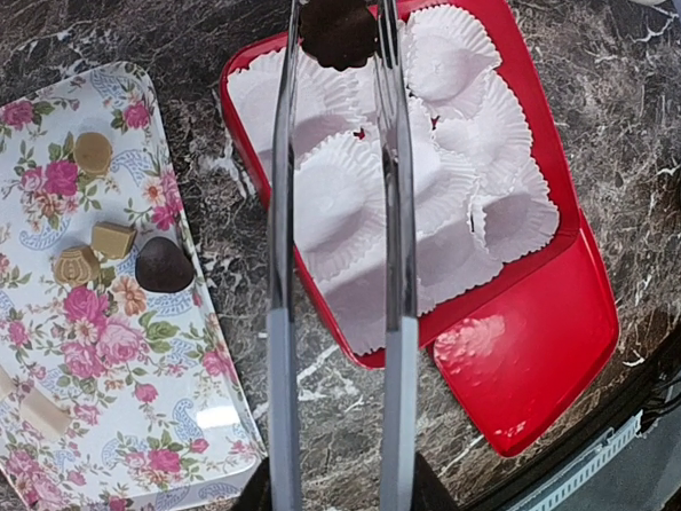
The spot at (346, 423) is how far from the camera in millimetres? ~273 mm.
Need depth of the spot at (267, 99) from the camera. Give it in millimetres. ~203 mm.
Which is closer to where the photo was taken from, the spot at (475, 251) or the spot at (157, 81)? The spot at (157, 81).
